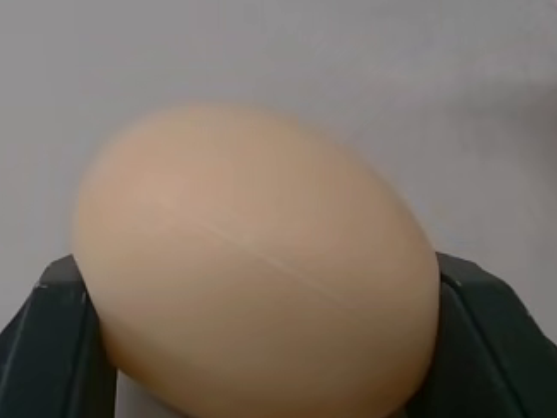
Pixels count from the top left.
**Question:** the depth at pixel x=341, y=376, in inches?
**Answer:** 2.9in.

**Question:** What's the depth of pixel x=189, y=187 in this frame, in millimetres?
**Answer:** 74mm.

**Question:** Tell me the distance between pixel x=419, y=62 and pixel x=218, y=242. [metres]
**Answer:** 0.073m.

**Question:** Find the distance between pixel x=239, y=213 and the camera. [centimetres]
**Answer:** 7.2cm.

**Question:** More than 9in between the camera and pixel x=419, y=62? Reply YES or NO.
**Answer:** NO.

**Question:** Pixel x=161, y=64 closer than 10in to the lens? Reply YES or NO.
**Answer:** YES.

